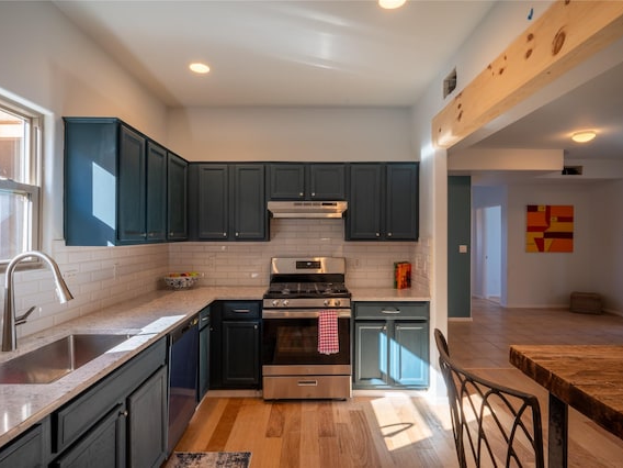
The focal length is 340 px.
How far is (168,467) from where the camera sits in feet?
7.21

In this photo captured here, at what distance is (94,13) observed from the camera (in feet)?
7.06

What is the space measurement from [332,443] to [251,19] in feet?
9.71

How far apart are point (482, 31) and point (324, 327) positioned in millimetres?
2491

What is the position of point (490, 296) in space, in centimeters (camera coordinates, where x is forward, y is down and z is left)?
(820, 147, -424)

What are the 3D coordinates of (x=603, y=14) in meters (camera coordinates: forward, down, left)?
(1.28, -0.80, -1.07)

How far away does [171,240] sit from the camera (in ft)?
10.2

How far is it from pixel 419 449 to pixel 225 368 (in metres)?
1.72

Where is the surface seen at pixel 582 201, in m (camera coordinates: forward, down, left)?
(7.01, -0.65, -5.47)

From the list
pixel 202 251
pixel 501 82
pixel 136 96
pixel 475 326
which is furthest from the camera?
pixel 475 326

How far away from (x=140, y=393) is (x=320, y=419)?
1561 millimetres

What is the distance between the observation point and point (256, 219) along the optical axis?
11.7 feet

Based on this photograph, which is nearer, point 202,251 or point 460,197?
point 202,251

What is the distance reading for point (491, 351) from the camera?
446 cm

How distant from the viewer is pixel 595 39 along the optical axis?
136 centimetres

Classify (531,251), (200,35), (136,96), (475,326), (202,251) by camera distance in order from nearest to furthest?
(200,35) < (136,96) < (202,251) < (475,326) < (531,251)

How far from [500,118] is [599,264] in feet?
20.9

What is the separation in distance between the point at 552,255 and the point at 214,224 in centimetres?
678

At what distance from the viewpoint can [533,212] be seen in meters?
6.92

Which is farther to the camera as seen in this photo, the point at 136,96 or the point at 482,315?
the point at 482,315

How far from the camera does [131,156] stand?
238 cm

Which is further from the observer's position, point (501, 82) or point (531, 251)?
point (531, 251)

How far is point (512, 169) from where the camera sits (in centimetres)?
515
